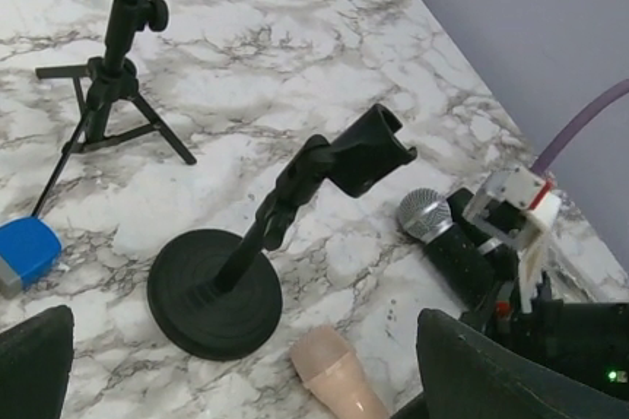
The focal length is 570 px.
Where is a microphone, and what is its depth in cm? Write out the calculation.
Pixel: (426, 221)
Endpoints: (431, 259), (462, 234)
Size in pixels = sqrt((462 - 431)**2 + (259 - 234)**2) = 40 px
True size ~ 4.0 cm
Depth = focal length * true size / size in pixels = 570 * 4.0 / 40 = 57.0 cm
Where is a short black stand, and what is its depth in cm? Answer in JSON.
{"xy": [111, 73], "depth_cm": 41.2}
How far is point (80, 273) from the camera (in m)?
0.43
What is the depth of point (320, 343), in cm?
43.7
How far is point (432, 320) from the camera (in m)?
0.14
